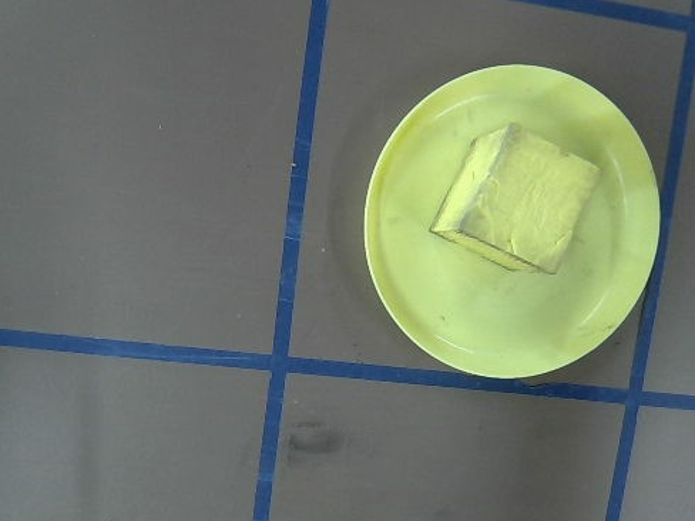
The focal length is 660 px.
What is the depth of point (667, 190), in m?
0.420
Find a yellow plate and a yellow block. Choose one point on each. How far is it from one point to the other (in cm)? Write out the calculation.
Yellow plate: pixel (433, 291), depth ~ 40.6 cm
Yellow block: pixel (517, 197), depth ~ 34.6 cm
Difference across the image ~ 5.7 cm
Depth difference = 40.6 - 34.6 = 6.0 cm
Straight-line distance = sqrt(difference across the image**2 + depth difference**2) = sqrt(5.7**2 + 6.0**2) = 8.3 cm
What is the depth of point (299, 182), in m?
0.391
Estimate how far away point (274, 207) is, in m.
0.391
